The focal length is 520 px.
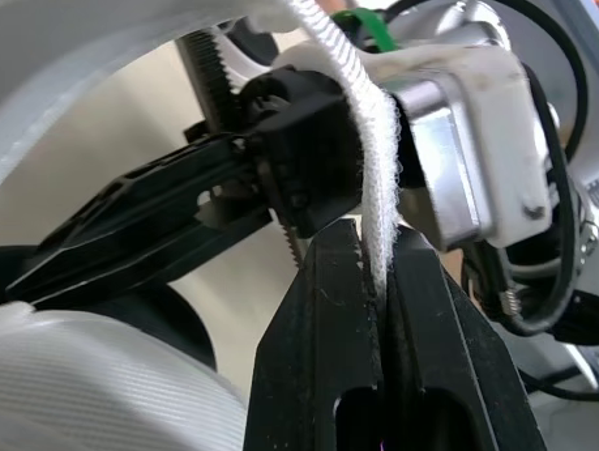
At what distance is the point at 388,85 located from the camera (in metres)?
0.116

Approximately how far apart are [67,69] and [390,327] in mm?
81

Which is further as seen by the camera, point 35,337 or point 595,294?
point 595,294

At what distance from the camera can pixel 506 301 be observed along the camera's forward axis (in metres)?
0.144

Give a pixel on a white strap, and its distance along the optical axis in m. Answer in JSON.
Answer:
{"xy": [159, 0], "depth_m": 0.084}

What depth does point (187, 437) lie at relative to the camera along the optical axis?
0.103 m

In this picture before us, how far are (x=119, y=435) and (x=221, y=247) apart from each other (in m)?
0.063

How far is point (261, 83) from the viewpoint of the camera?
157mm

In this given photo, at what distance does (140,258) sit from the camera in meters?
0.134

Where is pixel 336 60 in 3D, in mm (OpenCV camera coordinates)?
(6, -27, 84)

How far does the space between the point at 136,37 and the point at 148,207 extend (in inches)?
1.93

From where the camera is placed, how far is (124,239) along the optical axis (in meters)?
0.133

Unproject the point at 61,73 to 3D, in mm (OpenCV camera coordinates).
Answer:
(-48, -30, 102)

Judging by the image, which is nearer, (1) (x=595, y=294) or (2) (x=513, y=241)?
(2) (x=513, y=241)

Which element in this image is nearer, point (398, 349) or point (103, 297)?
point (398, 349)

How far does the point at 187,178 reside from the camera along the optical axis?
14.1 cm

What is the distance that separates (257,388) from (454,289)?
30 mm

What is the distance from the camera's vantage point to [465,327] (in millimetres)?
66
